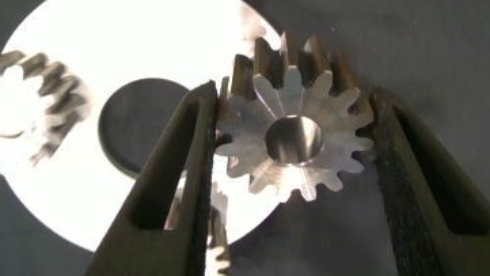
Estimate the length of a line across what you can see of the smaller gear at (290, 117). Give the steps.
Real size ≈ 3.8 cm
Edges: (219, 114), (371, 121)
Size in pixels = √((371 − 219)² + (121 − 114)²) = 152 px
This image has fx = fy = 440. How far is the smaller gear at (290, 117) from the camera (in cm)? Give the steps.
Depth = focal length × real size ÷ size in pixels = 440 × 3.8 ÷ 152 = 11.0 cm
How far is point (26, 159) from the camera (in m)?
0.16
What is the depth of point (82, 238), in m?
0.21
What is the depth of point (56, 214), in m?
0.20
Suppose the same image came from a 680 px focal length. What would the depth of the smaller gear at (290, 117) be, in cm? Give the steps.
Depth = focal length × real size ÷ size in pixels = 680 × 3.8 ÷ 152 = 17.0 cm
